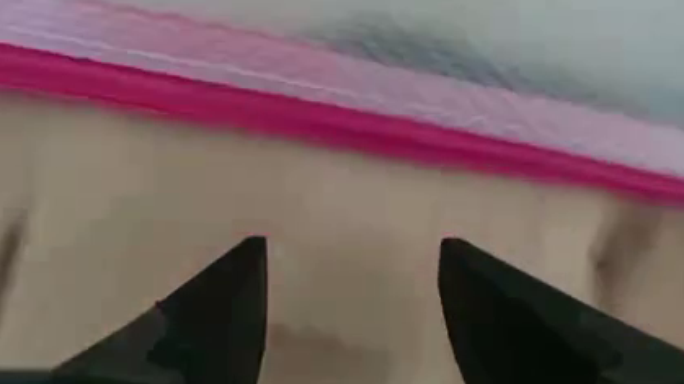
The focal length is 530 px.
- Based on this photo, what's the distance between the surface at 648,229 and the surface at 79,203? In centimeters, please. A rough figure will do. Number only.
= 15
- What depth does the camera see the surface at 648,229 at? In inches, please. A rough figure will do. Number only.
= 6
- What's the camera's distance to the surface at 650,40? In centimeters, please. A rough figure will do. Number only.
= 15
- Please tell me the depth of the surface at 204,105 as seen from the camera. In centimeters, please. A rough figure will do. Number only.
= 12
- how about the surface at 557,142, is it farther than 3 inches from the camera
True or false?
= True.
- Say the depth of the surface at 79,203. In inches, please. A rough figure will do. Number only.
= 5
